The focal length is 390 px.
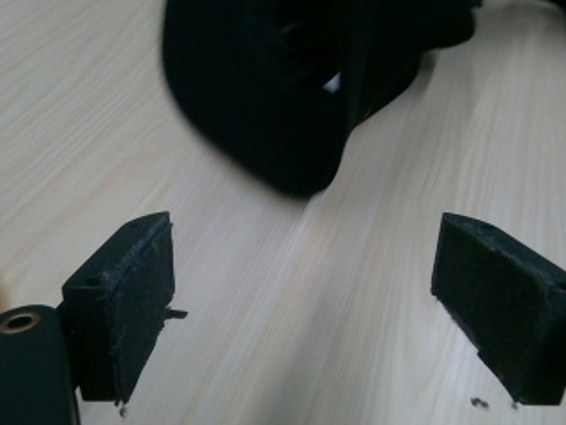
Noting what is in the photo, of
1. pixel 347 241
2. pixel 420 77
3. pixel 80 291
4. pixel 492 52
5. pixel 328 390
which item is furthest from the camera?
pixel 492 52

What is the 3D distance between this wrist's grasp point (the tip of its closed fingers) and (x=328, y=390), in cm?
8.3

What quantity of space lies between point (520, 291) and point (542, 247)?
16.5 cm

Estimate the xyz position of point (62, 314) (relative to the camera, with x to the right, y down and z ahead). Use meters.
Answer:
(-0.037, 0.017, 0.064)

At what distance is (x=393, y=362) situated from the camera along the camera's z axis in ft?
0.555

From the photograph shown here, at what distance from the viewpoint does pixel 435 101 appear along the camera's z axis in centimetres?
27.9

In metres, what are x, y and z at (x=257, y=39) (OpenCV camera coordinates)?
(-0.020, -0.134, 0.298)

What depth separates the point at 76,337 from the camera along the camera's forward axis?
0.065 m

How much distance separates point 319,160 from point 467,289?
15.3 centimetres

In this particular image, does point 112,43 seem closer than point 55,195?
No

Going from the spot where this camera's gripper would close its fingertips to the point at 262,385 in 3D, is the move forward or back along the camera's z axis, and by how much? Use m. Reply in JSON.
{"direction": "forward", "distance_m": 0.048}

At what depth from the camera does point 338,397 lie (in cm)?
16.0

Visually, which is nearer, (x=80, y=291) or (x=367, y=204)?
(x=80, y=291)

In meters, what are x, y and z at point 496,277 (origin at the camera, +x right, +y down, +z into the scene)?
(0.044, 0.013, 0.080)

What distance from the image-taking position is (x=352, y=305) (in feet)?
0.605

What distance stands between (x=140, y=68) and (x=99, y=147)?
8.8 cm

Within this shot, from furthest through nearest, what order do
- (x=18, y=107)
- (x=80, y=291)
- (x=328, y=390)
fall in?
(x=18, y=107) > (x=328, y=390) > (x=80, y=291)

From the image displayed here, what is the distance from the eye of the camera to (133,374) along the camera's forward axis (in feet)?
0.241

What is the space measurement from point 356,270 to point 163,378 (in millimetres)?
103

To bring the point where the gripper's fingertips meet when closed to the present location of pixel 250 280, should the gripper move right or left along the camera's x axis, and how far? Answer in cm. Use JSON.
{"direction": "left", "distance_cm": 2.2}

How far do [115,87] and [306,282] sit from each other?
0.674ft

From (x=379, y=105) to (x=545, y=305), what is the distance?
223mm

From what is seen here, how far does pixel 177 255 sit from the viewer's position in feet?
0.647

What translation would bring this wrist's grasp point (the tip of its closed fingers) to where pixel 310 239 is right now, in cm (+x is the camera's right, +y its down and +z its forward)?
(0.9, 0.7, 9.1)

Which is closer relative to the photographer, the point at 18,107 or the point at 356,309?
the point at 356,309

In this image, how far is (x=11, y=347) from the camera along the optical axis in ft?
0.183

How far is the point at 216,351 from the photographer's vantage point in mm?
169
